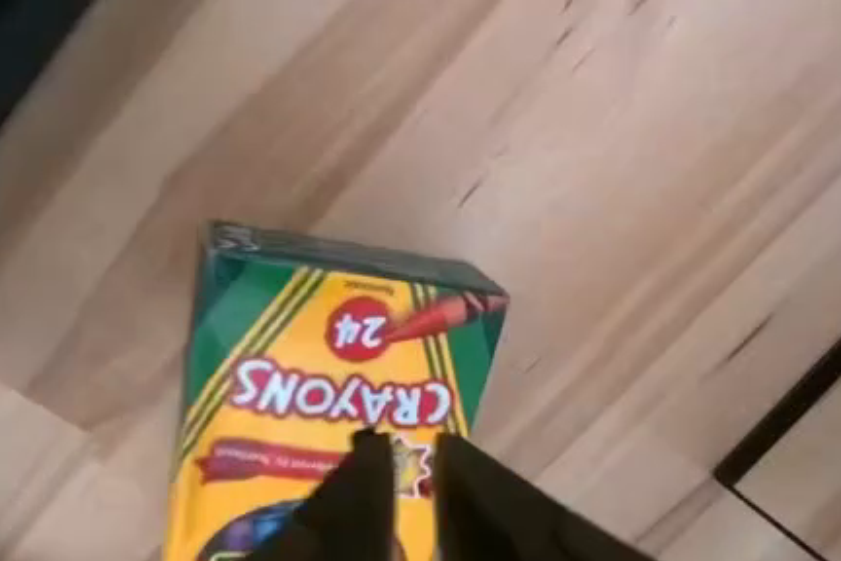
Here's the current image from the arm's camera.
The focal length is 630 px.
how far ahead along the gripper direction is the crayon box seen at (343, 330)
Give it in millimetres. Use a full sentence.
The forward distance from the fingertips along the gripper's pointing direction to the crayon box seen at (343, 330) is 47mm.

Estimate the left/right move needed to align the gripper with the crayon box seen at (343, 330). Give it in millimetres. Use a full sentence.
Laterally, the crayon box seen at (343, 330) lies away from the gripper tips by 14mm left.

